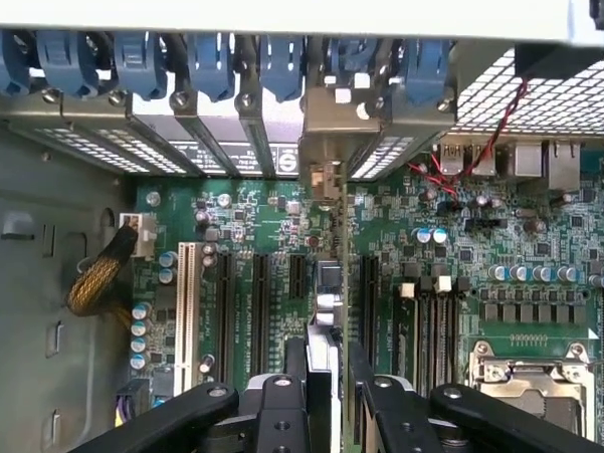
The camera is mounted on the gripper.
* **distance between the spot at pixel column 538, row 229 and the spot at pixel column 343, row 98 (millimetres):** 166
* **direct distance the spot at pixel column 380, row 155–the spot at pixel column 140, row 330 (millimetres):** 157
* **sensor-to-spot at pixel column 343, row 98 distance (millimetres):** 125
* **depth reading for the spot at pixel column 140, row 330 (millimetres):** 215
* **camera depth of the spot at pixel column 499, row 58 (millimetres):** 123
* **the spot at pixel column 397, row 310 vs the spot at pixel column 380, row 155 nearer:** spot at pixel column 380, row 155
